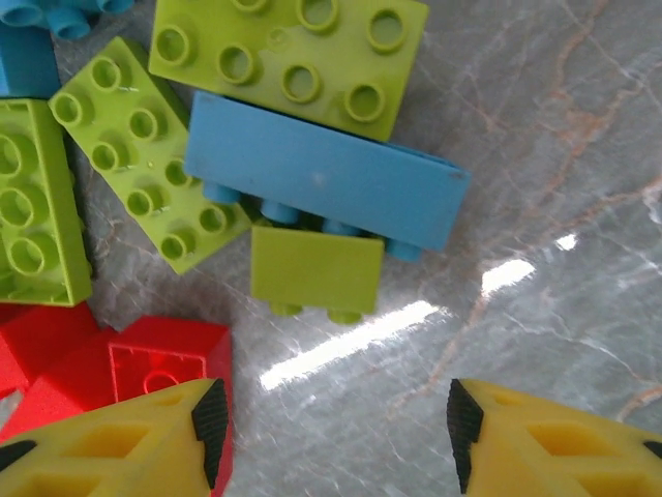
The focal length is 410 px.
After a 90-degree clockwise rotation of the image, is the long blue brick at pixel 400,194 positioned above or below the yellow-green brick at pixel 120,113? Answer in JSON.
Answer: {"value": "below"}
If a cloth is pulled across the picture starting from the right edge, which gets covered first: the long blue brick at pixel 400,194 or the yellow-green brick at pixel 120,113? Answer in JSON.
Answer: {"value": "the long blue brick"}
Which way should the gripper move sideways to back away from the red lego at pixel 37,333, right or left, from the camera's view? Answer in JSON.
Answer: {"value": "right"}
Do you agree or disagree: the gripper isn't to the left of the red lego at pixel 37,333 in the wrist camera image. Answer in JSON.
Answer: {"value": "agree"}
